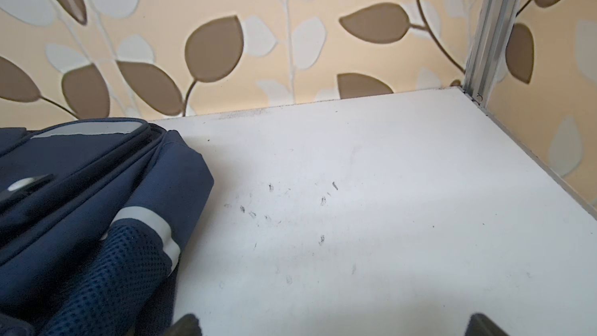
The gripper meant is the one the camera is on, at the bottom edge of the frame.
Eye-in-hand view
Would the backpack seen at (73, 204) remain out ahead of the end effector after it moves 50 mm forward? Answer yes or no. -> Yes.
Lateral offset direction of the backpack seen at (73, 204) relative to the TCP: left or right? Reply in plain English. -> The lateral correction needed for the backpack seen at (73, 204) is to the left.
